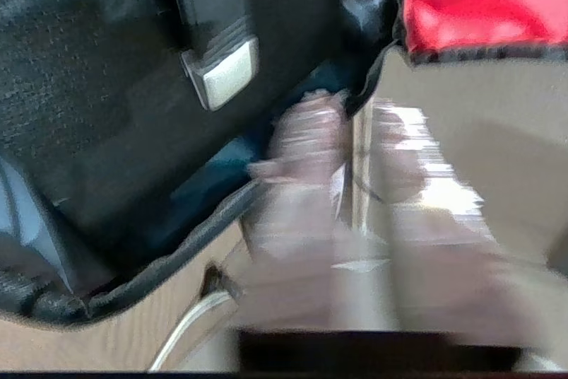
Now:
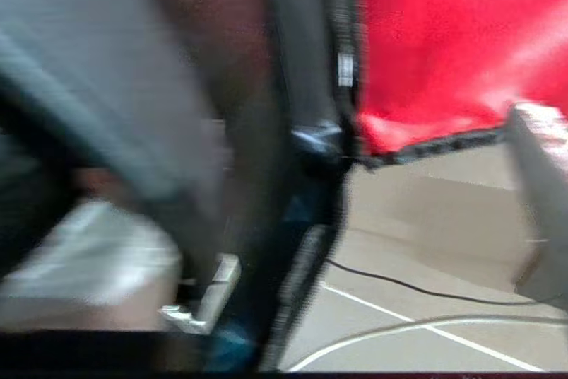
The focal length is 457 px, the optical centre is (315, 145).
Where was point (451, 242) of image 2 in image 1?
[491, 191]
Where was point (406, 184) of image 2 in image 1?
[457, 120]
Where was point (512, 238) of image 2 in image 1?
[552, 192]
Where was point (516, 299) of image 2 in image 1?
[547, 265]
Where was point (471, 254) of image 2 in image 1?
[509, 206]
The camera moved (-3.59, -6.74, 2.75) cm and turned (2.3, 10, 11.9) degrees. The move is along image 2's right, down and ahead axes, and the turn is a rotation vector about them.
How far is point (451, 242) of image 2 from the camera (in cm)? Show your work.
In image 1: (491, 191)
Lens distortion: small
Without the rotation = (491, 191) rotated by (-2.3, -10, -11.9) degrees = (412, 179)
Parallax in y = 179 − 242 = -63 px
Pixels from centre = 179 − 145 = 34 px
Depth = (focal length × move down − pixels from centre × move ahead) ÷ parallax = (457 × (-6.74) − 34 × 2.75) ÷ (-63) = (-3080.18 − 93.5) ÷ (-63) = -3173.68 ÷ (-63) = 50.4 cm
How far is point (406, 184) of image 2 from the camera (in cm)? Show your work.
In image 1: (457, 120)
Lens distortion: small
Without the rotation = (457, 120) rotated by (-2.3, -10, -11.9) degrees = (368, 119)
Parallax in y = 119 − 184 = -65 px
Pixels from centre = 119 − 145 = -26 px
Depth = (focal length × move down − pixels from centre × move ahead) ÷ parallax = (457 × (-6.74) − (-26) × 2.75) ÷ (-65) = (-3080.18 − (-71.5)) ÷ (-65) = -3008.68 ÷ (-65) = 46.3 cm
